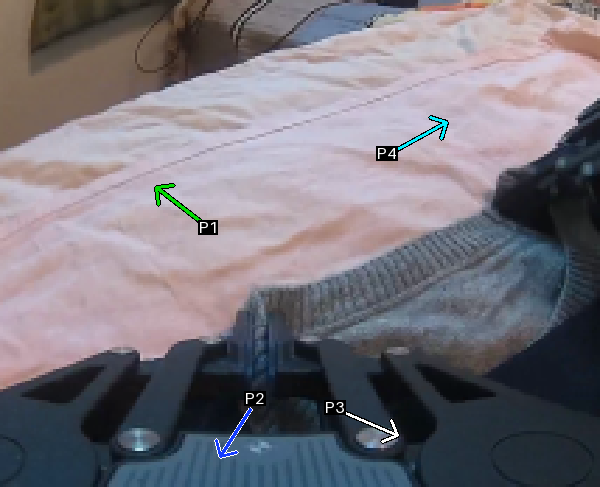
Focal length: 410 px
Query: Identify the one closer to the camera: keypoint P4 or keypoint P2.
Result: keypoint P2
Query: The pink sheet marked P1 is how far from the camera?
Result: roughly 0.232 meters
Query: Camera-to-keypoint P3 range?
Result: roughly 0.064 meters
